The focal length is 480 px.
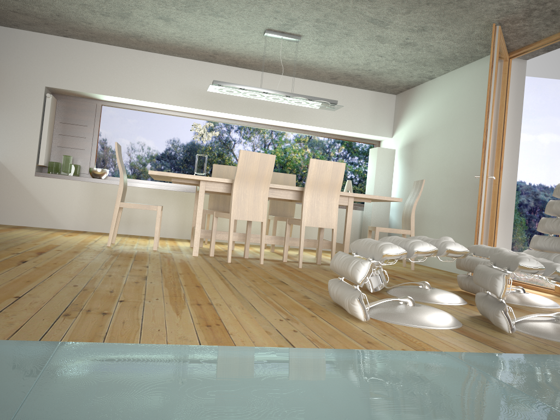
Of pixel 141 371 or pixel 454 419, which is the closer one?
pixel 454 419

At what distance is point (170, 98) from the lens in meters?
6.54

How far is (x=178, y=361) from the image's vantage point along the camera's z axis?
1507 mm

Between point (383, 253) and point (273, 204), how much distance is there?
4.02m

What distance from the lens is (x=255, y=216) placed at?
4470mm

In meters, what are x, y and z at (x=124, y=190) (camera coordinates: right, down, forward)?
(-1.56, -0.05, 4.86)

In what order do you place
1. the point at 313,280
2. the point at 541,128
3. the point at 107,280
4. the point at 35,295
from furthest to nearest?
the point at 541,128
the point at 313,280
the point at 107,280
the point at 35,295

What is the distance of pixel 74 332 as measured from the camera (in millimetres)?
1708

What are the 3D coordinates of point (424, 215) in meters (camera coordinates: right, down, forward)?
(1.87, 0.26, 6.28)

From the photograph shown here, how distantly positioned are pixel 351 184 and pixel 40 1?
4637mm

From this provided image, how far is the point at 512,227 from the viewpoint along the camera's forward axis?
5.33 m

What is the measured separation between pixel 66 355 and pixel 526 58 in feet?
18.1

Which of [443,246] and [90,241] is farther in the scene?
[90,241]

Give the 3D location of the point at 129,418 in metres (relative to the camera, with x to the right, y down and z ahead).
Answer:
(-0.34, 0.50, 1.09)

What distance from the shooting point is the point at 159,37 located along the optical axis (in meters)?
5.85

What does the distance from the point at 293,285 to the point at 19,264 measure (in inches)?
69.8

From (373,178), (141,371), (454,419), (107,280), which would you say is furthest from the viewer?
(373,178)

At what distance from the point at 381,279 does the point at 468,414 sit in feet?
7.27

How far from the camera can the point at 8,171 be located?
237 inches

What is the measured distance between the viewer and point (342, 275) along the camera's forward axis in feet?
8.67

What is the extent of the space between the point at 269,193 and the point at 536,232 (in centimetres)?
1622

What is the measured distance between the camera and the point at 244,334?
192cm

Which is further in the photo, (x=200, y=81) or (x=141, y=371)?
(x=200, y=81)
